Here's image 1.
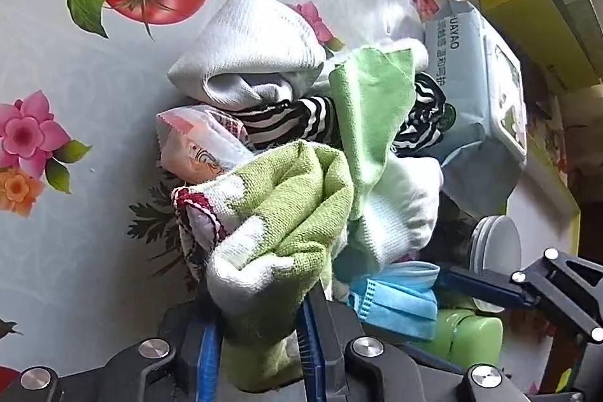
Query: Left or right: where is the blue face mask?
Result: right
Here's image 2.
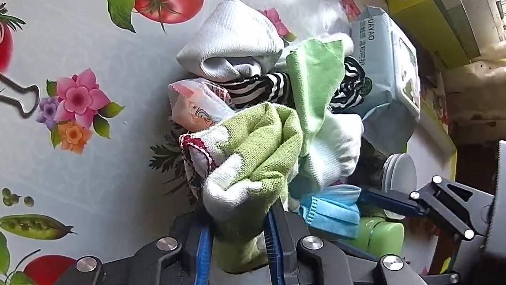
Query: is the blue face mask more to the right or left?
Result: right
